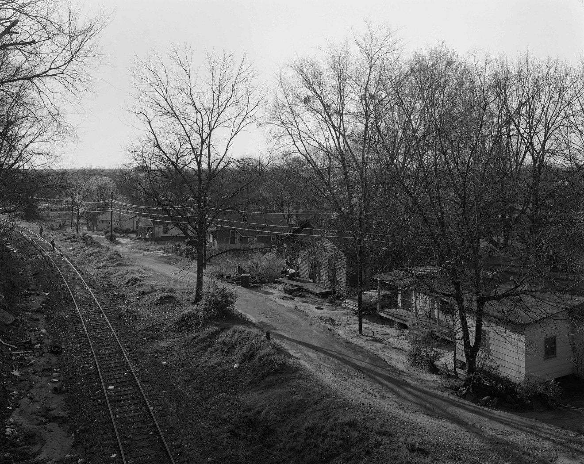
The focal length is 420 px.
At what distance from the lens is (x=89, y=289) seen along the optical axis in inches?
955

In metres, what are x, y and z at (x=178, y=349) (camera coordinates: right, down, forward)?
(-4.52, 4.65, 16.75)

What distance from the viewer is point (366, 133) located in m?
23.9

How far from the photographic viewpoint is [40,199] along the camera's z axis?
760 inches

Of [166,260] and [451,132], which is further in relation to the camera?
[166,260]

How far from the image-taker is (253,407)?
12234mm

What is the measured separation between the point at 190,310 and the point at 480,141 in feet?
52.0

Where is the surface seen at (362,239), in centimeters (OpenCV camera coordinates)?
(280, 28, 1688)

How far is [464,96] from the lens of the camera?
22.3m

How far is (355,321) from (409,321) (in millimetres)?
3564

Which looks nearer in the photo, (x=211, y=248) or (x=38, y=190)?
(x=38, y=190)

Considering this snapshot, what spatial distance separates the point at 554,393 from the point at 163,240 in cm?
5379

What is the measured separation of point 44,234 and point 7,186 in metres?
42.7

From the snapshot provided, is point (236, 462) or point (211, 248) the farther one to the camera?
point (211, 248)

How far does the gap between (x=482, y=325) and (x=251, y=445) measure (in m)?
8.68

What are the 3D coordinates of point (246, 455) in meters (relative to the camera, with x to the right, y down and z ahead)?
(-1.13, 5.52, 10.43)

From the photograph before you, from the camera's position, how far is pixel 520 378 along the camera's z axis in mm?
14883

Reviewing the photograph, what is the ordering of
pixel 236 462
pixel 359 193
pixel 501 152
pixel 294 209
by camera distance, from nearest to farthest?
pixel 236 462 < pixel 501 152 < pixel 359 193 < pixel 294 209

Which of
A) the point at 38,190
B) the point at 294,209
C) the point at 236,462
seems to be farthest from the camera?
the point at 294,209

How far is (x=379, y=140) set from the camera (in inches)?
859

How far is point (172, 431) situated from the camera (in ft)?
35.5

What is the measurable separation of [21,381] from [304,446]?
29.2 feet

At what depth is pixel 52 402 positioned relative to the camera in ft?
39.1
